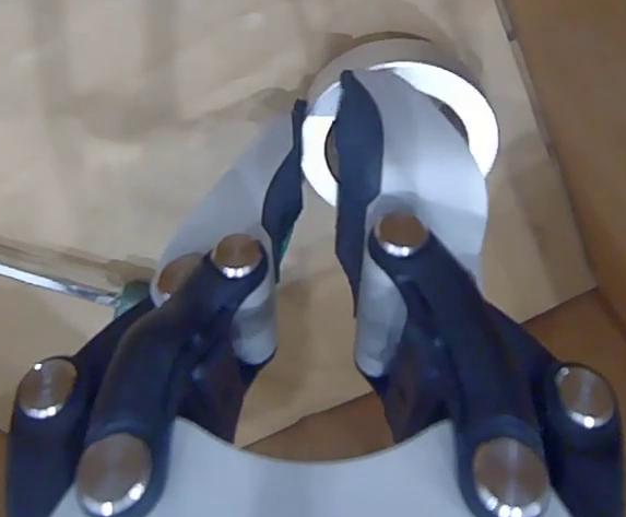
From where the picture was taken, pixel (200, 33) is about 11.9 cm away.
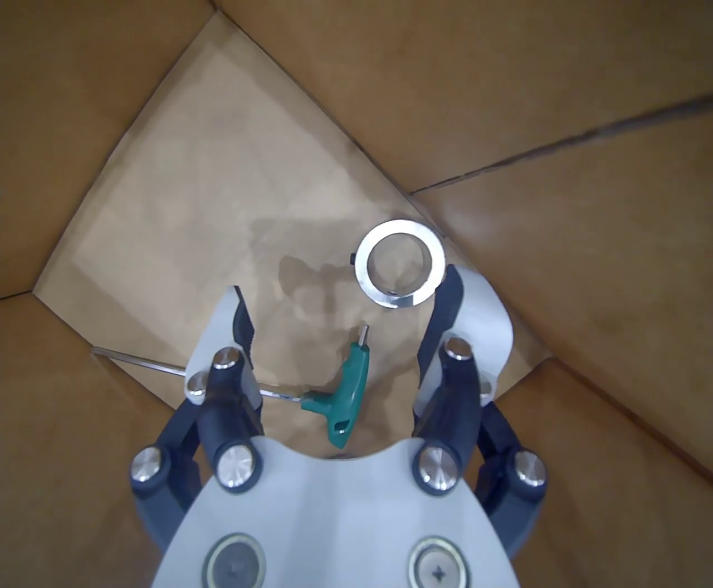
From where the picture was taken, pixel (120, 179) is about 15.1 cm away.
